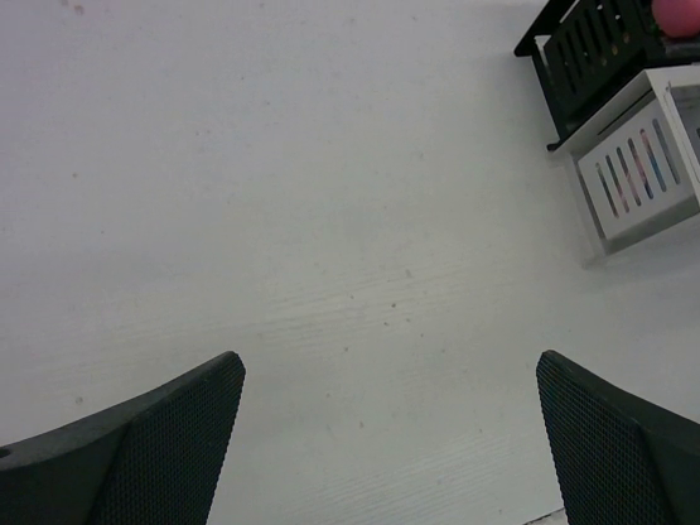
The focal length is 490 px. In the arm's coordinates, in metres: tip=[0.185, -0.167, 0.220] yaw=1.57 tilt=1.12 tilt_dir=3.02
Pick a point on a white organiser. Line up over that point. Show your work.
White organiser: at (657, 152)
Where the gripper would land: (317, 418)
Offset right in the picture: about 0.219 m
Offset up in the picture: about 0.183 m
Picture right, in the arm's axes = (cos(yaw), sin(yaw)) = (cos(1.57), sin(1.57)) = (0.001, 1.000)
Picture up, in the arm's axes = (-sin(yaw), cos(yaw)) = (-1.000, 0.001)
Move = offset right * picture right + offset up * picture up = 0.219 * (0.001, 1.000) + 0.183 * (-1.000, 0.001) = (-0.183, 0.219) m
New position = tip + move = (0.185, -0.167) + (-0.183, 0.219) = (0.002, 0.052) m
Distance to move = sqrt((-0.183)^2 + 0.219^2) = 0.285 m
Lined up already (within 0.02 m)? 0.285 >= 0.02, so no
